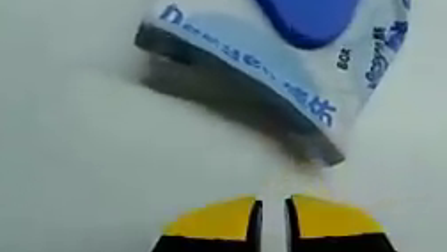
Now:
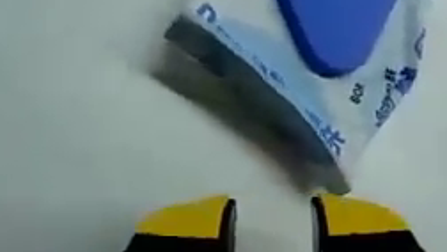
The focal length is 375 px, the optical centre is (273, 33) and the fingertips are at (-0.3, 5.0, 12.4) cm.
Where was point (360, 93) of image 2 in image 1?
[347, 58]
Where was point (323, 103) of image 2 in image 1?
[307, 75]
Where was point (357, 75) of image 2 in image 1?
[341, 40]
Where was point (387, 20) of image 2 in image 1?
out of view
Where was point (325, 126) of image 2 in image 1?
[312, 98]
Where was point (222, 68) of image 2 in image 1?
[194, 63]
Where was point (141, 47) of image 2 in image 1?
[119, 58]
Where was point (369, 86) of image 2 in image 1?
[356, 49]
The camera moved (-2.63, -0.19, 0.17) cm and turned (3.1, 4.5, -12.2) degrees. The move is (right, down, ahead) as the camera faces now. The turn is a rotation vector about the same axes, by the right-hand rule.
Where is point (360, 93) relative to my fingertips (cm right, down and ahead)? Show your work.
Same point in image 1: (347, 58)
Lens distortion: small
Without the rotation = (347, 58) rotated by (-3.1, -4.5, 12.2) degrees = (308, 90)
Shift in x = 308 - 360 = -52 px
Pixels from centre = 308 - 273 = 35 px
Depth = (focal length · move right - pixels from centre · move ahead) / shift = (375 · (-2.63) - 35 · 0.17) / (-52) = (-986.25 - 5.95) / (-52) = -992.2 / (-52) = 19.1 cm
Right of the camera ≈ 4.6 cm
Down from the camera ≈ 3.1 cm
From the fingertips = (right, down, depth) - fingertips = (4.6, 3.1, 19.1) - (-0.3, 5.0, 12.4) = (4.9, -1.9, 6.7) cm
Would the fingertips close on that exact spot? no
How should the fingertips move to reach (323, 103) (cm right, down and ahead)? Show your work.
Same point in image 1: (307, 75)
Lens distortion: small
Without the rotation = (307, 75) rotated by (-3.1, -4.5, 12.2) degrees = (266, 99)
Shift in x = 266 - 323 = -57 px
Pixels from centre = 266 - 273 = -7 px
Depth = (focal length · move right - pixels from centre · move ahead) / shift = (375 · (-2.63) - (-7) · 0.17) / (-57) = (-986.25 - (-1.19)) / (-57) = -985.06 / (-57) = 17.3 cm
Right of the camera = (x - centre x) · depth / focal length = (323 - 273) · 17.3 / 375 = 2.3 cm
Down from the camera = (y - centre y) · depth / focal length = (103 - 33) · 17.3 / 375 = 3.2 cm
From the fingertips = (right, down, depth) - fingertips = (2.3, 3.2, 17.3) - (-0.3, 5.0, 12.4) = (2.6, -1.8, 4.9) cm
Would the fingertips close on that exact spot? no
